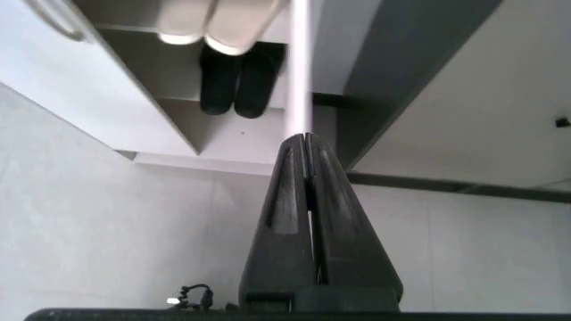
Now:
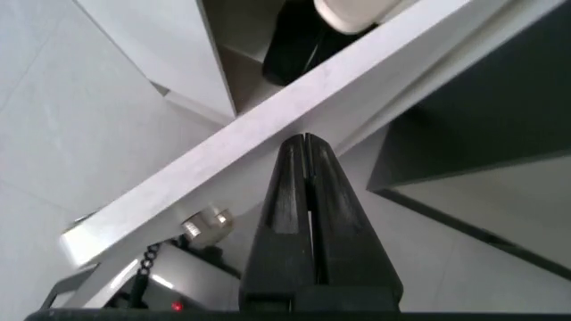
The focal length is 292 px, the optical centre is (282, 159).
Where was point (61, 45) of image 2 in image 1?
[27, 145]
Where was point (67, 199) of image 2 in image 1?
[67, 282]
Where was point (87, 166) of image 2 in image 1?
[79, 245]
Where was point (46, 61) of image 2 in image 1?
[18, 163]
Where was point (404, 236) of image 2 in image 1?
[381, 211]
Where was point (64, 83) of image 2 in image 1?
[39, 178]
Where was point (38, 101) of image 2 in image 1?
[18, 201]
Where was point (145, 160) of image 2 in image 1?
[131, 221]
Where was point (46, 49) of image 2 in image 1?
[15, 153]
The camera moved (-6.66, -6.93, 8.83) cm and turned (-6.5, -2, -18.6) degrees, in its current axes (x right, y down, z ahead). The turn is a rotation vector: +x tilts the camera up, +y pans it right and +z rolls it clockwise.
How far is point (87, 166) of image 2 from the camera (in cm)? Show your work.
In image 1: (79, 245)
Lens distortion: small
Without the rotation = (79, 245) rotated by (6.5, 2, 18.6) degrees = (85, 145)
Disparity in y = 145 - 166 = -21 px
Pixels from centre = 145 - 159 = -14 px
Depth = (focal length × move down - pixels from centre × move ahead) / disparity = (292 × (-6.93) - (-14) × 8.83) / (-21) = (-2023.56 - (-123.62)) / (-21) = -1899.94 / (-21) = 90.5 cm
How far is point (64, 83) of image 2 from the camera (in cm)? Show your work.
In image 1: (39, 178)
Lens distortion: small
Without the rotation = (39, 178) rotated by (6.5, 2, 18.6) degrees = (64, 70)
Disparity in y = 70 - 83 = -13 px
Pixels from centre = 70 - 159 = -89 px
Depth = (focal length × move down - pixels from centre × move ahead) / disparity = (292 × (-6.93) - (-89) × 8.83) / (-13) = (-2023.56 - (-785.87)) / (-13) = -1237.69 / (-13) = 95.2 cm
